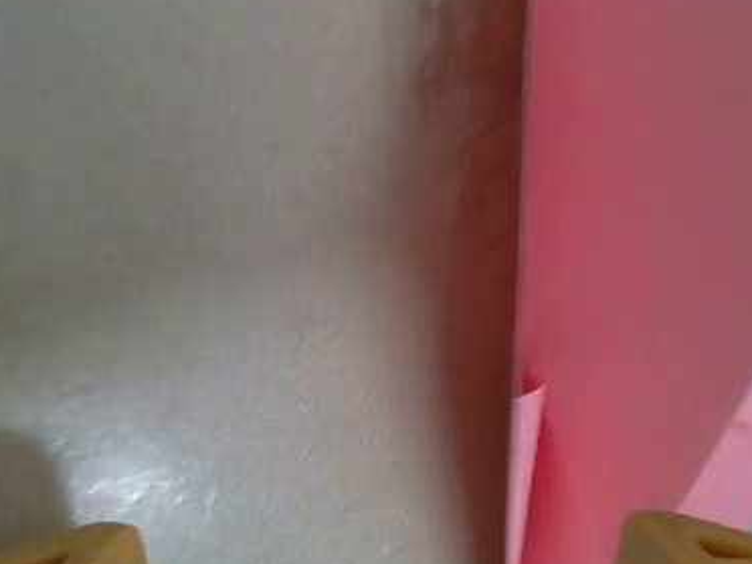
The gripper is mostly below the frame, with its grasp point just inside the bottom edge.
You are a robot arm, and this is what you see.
tool tip to the paper located at (750,23) along axis:
4.3 centimeters
sideways move to the paper located at (750,23):
5.2 centimeters right
up/down move to align with the paper located at (750,23) (tool frame):
5.4 centimeters up
